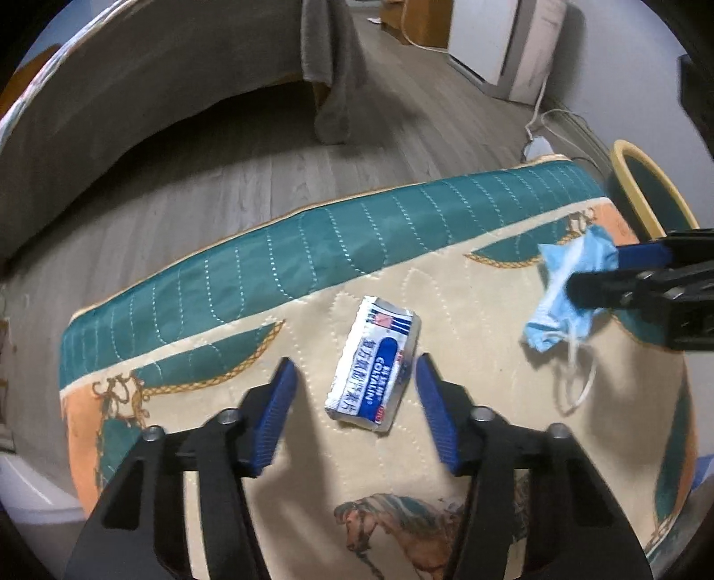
The estimated depth of the wrapper at (377, 362) from the camera is 10.9 centimetres.
The surface at (458, 343) has a depth from the camera of 12.1 centimetres.
The camera sees the surface at (285, 350) at a depth of 11.9 centimetres.
